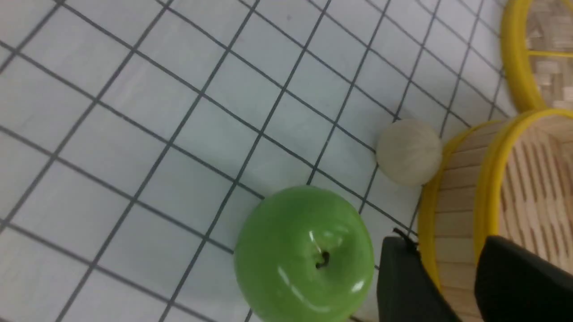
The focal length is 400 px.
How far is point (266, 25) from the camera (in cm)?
29.7
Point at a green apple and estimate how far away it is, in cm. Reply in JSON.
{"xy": [305, 254], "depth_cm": 19.9}
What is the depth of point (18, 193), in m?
0.210
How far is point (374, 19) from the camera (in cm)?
34.6
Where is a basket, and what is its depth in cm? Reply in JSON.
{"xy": [498, 192], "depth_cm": 27.4}
